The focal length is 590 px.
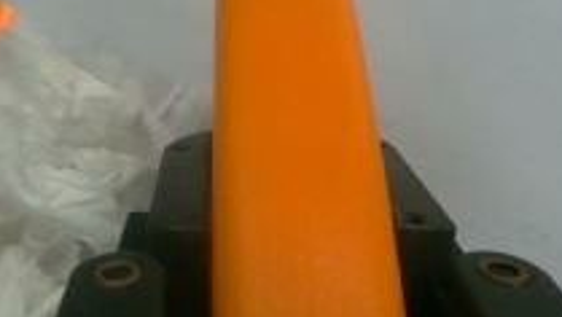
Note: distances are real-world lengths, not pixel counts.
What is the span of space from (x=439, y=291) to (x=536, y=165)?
0.295ft

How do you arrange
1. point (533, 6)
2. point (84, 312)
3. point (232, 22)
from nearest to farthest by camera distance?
point (84, 312) → point (232, 22) → point (533, 6)

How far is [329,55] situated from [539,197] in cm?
8.9

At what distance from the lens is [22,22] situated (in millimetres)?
175

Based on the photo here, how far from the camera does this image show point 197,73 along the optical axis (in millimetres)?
168

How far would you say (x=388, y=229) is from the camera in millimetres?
78

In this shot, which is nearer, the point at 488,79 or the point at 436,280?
the point at 436,280

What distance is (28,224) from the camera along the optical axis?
13.8 cm

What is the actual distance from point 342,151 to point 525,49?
0.381 feet

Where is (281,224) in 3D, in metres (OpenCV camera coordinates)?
(0.000, 0.008, 0.076)

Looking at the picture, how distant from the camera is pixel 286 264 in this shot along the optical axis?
2.88 inches

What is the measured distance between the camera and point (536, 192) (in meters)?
0.153

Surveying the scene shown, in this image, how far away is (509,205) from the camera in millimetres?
151

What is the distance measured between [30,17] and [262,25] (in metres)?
0.117

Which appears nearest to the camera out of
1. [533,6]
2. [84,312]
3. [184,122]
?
[84,312]

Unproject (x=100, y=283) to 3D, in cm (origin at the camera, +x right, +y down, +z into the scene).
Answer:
(-2.2, 1.5, 7.0)

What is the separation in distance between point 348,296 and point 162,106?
10.4cm

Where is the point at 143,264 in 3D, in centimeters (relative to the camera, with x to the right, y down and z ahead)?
(-1.8, 1.4, 7.4)

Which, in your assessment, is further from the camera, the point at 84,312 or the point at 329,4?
the point at 329,4

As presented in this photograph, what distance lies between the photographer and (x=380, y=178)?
0.082 meters

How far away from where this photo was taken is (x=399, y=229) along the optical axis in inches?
3.20

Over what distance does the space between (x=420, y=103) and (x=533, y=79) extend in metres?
0.033

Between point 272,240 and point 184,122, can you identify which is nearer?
point 272,240
